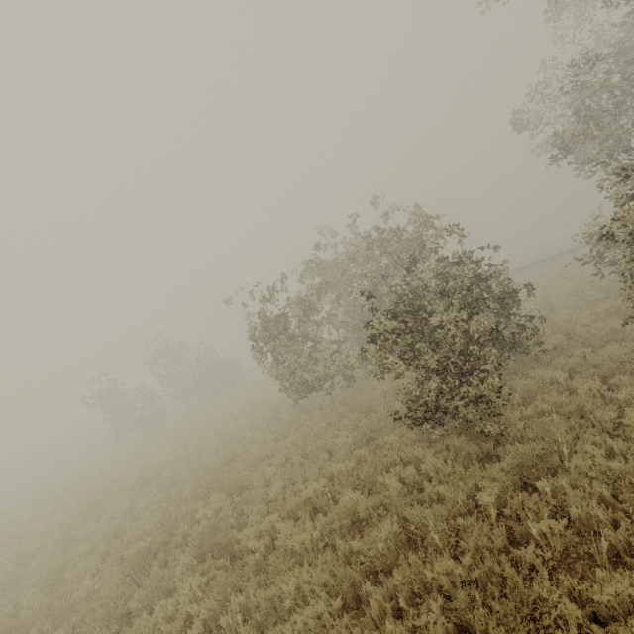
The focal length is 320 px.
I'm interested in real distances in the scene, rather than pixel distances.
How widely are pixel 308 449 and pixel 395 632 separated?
618 centimetres

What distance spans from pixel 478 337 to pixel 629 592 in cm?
438

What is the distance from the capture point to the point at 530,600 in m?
3.59

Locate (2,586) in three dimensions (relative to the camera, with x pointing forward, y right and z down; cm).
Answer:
(894, -887, 761)

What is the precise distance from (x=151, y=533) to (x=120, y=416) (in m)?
18.2

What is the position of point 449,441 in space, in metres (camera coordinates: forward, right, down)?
(6.77, 2.83, 2.66)

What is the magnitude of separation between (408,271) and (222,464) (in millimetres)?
9434

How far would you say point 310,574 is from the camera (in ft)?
15.6

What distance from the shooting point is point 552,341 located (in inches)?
389

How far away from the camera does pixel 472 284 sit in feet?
28.5

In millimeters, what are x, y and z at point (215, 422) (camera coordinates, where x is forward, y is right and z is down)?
(18391, -5891, 6121)

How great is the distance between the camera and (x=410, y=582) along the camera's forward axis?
173 inches

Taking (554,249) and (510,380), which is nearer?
(510,380)

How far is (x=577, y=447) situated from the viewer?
211 inches

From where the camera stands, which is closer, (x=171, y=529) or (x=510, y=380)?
(x=171, y=529)

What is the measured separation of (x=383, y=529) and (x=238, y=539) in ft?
12.6

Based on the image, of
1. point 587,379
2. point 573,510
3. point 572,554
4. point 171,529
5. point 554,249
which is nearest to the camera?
point 572,554

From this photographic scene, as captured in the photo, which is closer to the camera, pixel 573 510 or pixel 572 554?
pixel 572 554

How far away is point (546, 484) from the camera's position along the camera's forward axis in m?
5.05

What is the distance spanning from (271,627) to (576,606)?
12.1 feet

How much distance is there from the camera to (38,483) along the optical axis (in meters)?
21.0

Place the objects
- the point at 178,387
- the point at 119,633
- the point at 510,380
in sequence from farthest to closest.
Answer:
the point at 178,387 > the point at 510,380 > the point at 119,633
